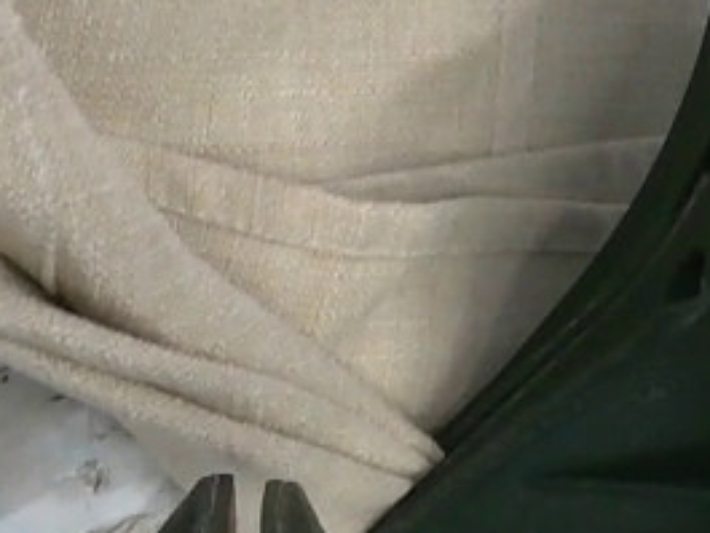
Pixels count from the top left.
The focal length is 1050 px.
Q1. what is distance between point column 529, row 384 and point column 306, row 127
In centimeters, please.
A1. 5.8

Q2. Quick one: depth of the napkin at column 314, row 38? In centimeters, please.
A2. 18.1

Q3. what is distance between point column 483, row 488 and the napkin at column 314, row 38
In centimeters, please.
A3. 8.2

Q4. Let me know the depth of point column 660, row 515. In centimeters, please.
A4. 18.0

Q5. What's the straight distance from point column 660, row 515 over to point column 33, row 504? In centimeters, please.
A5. 10.8

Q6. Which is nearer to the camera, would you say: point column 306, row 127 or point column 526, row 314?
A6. point column 306, row 127

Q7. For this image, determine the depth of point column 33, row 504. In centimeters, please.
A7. 17.4

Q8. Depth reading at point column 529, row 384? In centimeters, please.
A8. 18.1

